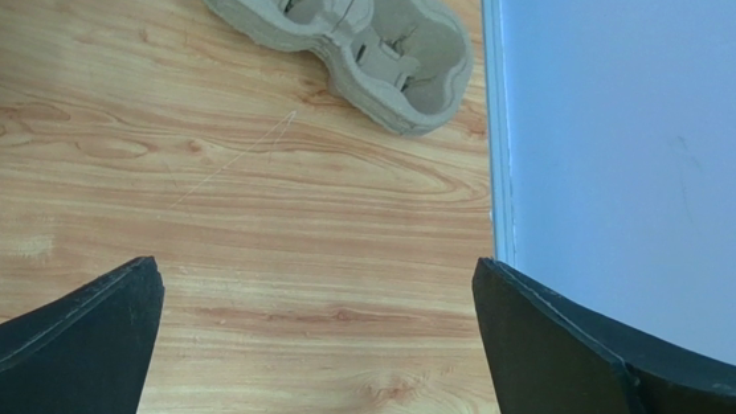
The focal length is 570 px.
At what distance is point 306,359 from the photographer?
0.40 m

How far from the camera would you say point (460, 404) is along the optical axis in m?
0.45

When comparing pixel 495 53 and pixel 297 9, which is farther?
pixel 495 53

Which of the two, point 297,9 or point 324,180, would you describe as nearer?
point 297,9

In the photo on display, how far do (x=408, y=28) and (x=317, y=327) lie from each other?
0.23 meters

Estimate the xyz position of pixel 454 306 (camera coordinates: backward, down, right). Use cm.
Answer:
(-47.0, 8.0, 6.9)

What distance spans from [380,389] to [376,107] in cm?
20.5

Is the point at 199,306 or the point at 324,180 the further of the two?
the point at 324,180

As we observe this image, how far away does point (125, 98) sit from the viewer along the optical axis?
36.5 centimetres

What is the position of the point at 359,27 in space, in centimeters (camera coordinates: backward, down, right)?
(-39.3, -12.4, -0.7)

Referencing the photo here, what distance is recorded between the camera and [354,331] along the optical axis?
419mm

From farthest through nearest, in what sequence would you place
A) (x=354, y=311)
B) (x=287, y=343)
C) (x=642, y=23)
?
(x=642, y=23) > (x=354, y=311) > (x=287, y=343)

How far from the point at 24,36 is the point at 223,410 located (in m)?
0.27

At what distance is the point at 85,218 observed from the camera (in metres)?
0.34

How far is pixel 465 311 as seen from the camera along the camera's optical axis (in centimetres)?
47.4

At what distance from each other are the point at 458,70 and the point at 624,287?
0.710 feet

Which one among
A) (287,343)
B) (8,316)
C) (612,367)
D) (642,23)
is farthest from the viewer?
(642,23)

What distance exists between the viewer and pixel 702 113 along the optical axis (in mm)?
430

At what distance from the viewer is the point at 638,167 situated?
0.47 metres

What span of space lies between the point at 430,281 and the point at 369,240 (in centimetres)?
6.3

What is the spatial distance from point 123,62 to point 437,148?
258mm

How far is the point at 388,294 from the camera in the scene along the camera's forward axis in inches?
17.33

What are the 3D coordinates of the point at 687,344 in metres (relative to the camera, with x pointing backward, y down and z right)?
(-0.422, 0.097, 0.225)
